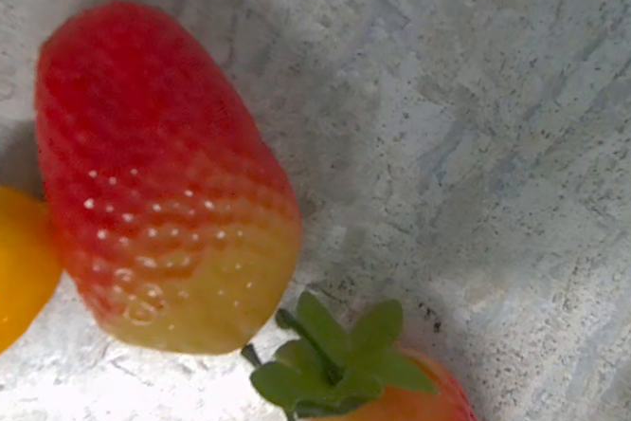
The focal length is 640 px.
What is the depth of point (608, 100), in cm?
14.9
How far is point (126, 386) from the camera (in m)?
0.136
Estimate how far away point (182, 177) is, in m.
0.103
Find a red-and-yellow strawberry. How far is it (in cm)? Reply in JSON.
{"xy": [170, 192], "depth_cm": 10.3}
